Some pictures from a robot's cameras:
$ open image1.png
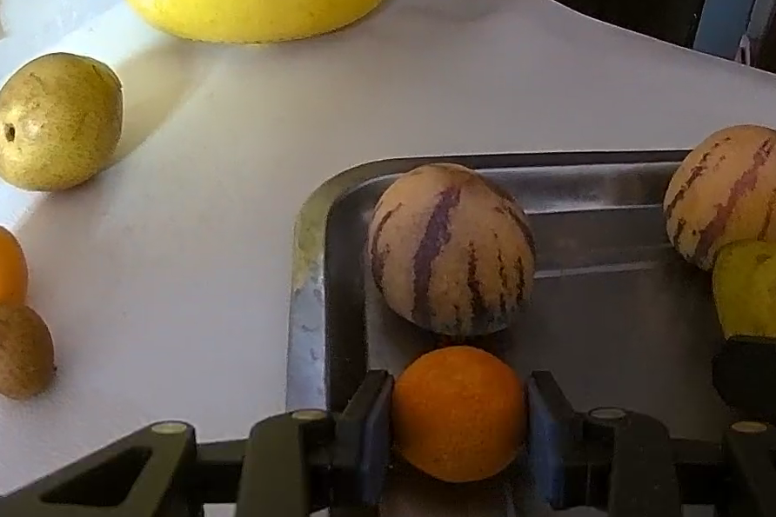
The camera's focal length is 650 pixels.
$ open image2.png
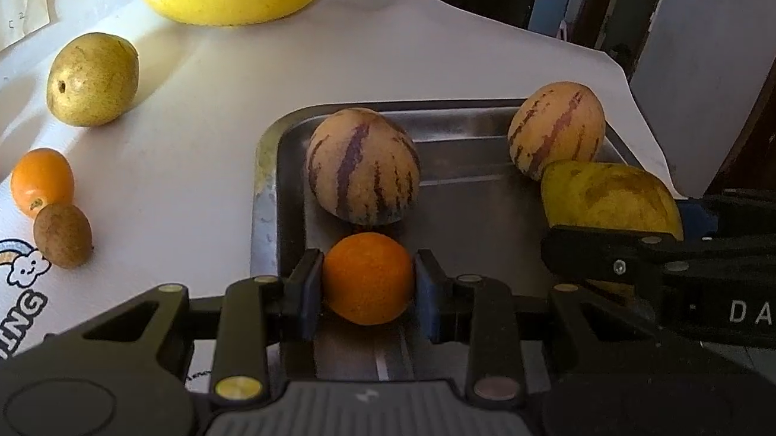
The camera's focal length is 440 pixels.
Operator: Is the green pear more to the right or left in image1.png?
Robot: left
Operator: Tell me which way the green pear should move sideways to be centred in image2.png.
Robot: right
